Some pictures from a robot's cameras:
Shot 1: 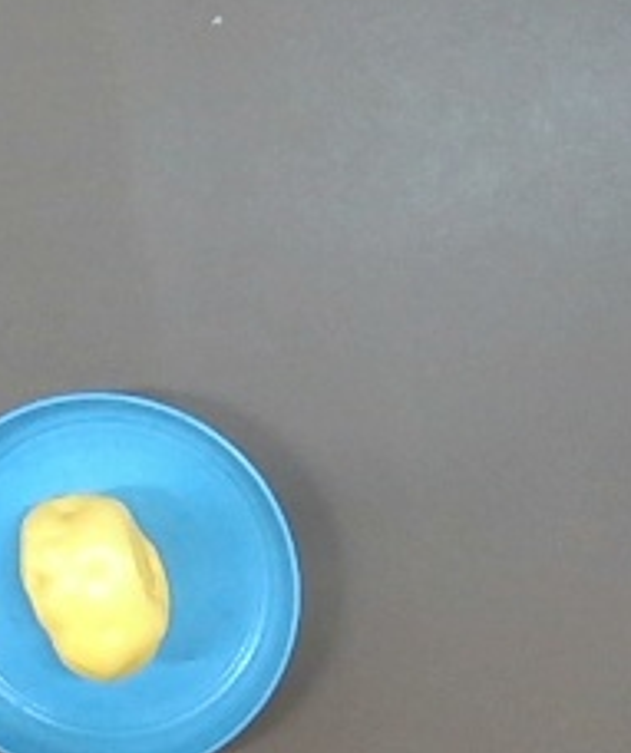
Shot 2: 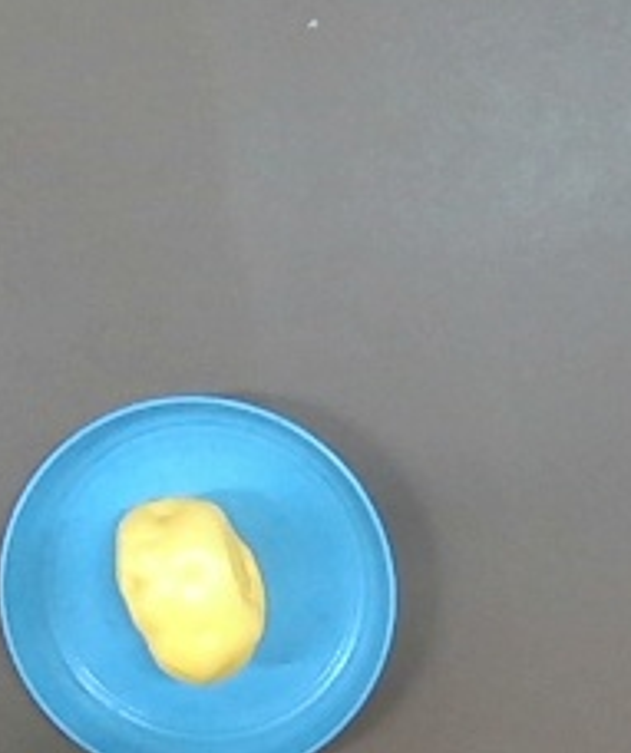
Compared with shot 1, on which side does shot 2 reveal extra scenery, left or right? left
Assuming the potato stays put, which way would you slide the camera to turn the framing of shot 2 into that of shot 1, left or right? right
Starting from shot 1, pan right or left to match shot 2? left
